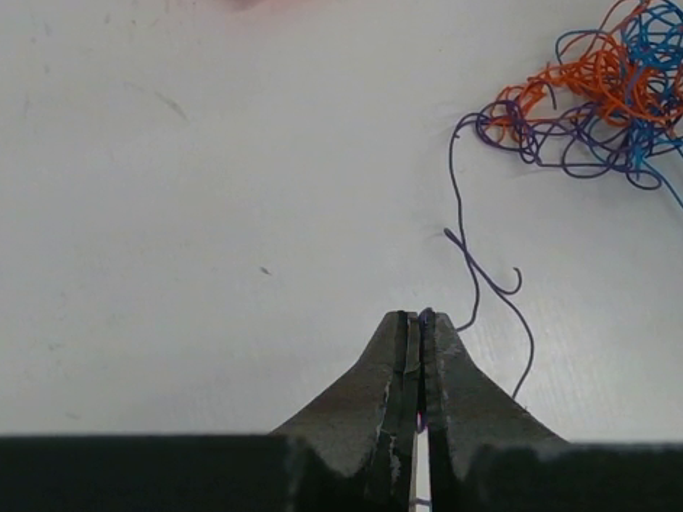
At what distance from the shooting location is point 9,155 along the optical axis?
40.0 centimetres

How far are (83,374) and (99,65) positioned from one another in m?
0.19

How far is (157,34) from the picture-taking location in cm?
41.2

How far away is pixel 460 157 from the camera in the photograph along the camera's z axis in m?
0.39

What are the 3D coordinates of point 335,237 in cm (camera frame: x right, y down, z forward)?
(-0.2, -1.1, 38.0)

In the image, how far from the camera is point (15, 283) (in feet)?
1.26

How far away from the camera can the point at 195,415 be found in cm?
36.3

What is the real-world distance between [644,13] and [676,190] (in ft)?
0.37

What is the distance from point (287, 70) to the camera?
0.40 m

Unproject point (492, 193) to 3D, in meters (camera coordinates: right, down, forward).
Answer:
(0.094, -0.039, 0.381)

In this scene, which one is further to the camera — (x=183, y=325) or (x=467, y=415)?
(x=183, y=325)

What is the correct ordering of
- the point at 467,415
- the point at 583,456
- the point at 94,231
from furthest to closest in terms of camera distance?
the point at 94,231 → the point at 467,415 → the point at 583,456

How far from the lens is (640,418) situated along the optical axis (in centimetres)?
35.0

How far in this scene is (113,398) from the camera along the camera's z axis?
1.207 ft

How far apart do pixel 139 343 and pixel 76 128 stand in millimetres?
137

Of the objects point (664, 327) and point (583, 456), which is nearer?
point (583, 456)

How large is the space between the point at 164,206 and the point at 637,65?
0.29 metres

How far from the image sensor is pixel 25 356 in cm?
37.5

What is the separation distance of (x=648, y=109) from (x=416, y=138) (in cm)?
14.2

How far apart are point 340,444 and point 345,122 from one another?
33.7cm

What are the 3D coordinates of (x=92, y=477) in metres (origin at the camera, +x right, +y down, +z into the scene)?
(-0.013, 0.012, 0.035)

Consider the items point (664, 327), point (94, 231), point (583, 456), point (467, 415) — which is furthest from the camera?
point (94, 231)

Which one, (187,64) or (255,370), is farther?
(187,64)
